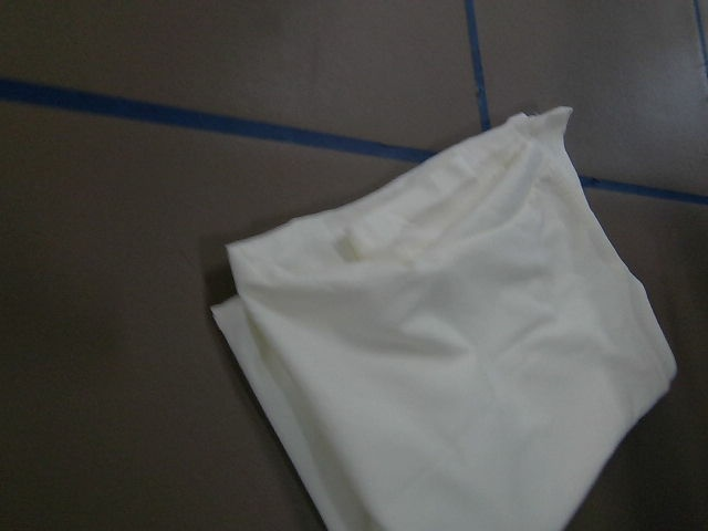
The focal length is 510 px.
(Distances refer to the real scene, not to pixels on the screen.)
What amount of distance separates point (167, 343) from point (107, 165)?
9.2 centimetres

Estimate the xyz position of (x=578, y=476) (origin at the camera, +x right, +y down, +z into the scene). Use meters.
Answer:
(0.163, 0.151, 0.374)

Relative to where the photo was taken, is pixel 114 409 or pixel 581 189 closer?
pixel 114 409

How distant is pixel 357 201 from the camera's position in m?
0.317

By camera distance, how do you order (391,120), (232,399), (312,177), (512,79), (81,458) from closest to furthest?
(81,458)
(232,399)
(312,177)
(391,120)
(512,79)

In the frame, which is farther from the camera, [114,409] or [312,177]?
[312,177]

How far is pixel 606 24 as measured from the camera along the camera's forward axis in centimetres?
51.3

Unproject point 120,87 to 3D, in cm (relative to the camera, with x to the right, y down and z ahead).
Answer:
(-11.8, -9.1, 25.9)

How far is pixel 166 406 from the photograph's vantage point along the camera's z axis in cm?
24.8

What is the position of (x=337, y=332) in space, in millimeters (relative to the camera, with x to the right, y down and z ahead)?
(-9, 36, 289)

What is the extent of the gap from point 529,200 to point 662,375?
21.1 cm

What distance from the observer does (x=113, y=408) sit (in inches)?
9.33

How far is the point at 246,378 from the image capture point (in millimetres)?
271

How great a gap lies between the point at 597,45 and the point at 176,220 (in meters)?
0.447

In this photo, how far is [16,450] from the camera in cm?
21.5

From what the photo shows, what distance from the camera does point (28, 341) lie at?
224 millimetres

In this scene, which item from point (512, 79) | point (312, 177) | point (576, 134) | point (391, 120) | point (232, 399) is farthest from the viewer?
point (576, 134)

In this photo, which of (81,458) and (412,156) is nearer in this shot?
(81,458)

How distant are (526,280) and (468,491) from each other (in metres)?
0.153

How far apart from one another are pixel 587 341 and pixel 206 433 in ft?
0.980

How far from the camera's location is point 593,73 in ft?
1.598

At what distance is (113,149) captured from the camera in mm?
253

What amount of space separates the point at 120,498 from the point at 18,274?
0.110m
